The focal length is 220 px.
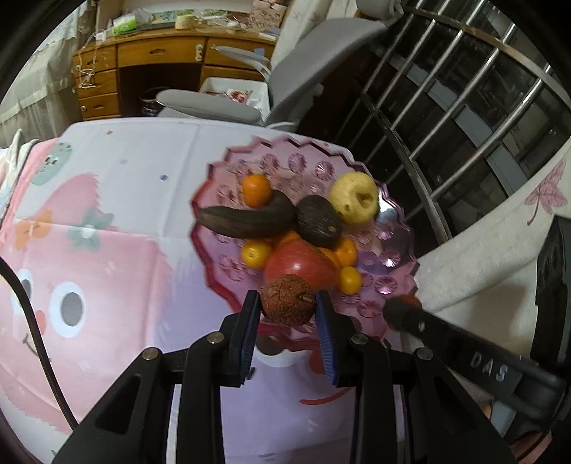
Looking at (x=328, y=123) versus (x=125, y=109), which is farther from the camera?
(x=125, y=109)

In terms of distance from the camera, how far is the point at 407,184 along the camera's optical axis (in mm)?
428

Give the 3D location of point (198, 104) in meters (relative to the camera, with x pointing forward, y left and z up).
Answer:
(0.356, 0.173, 0.277)

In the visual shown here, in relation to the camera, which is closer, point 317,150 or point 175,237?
point 175,237

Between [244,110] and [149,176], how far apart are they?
0.819ft

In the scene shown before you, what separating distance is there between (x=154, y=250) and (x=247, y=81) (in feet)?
2.648

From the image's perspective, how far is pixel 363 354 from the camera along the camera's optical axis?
0.064m

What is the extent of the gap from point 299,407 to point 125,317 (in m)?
0.214

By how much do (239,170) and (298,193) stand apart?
0.097 m

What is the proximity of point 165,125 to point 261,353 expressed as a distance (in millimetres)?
407

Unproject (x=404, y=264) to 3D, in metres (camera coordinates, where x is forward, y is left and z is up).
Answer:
(0.254, -0.156, -0.029)

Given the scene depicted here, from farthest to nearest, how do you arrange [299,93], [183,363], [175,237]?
1. [299,93]
2. [175,237]
3. [183,363]

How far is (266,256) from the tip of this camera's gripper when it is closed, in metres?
0.084

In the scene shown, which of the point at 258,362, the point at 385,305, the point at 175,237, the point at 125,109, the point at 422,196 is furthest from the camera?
the point at 125,109

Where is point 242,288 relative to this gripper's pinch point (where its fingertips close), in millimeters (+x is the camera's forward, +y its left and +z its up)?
(59, 37, -6)

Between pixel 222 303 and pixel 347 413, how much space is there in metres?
0.202

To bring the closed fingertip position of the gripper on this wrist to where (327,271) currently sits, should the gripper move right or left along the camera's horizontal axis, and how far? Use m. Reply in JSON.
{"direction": "right", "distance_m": 0.037}

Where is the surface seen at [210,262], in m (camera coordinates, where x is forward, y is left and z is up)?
(0.175, 0.061, -0.017)

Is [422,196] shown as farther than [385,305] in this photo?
Yes

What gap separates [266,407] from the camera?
0.184 metres

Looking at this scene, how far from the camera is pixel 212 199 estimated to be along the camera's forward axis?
21.3cm

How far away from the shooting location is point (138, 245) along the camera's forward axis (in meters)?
0.222

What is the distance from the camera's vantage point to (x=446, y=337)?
8.1 cm

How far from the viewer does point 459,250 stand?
190mm

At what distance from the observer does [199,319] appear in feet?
0.689

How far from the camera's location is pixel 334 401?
205 mm

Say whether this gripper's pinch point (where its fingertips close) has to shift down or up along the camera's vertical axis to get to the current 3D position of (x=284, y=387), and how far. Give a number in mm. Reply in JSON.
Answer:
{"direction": "down", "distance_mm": 121}
